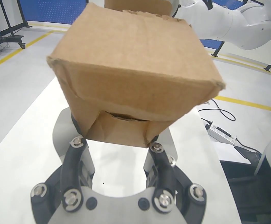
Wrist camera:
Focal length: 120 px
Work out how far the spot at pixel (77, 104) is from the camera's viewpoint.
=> ~7.4 cm
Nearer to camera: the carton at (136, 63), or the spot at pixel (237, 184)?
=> the carton at (136, 63)
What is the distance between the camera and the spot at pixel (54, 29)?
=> ~257.8 cm
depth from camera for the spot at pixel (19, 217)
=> ~16.9 cm
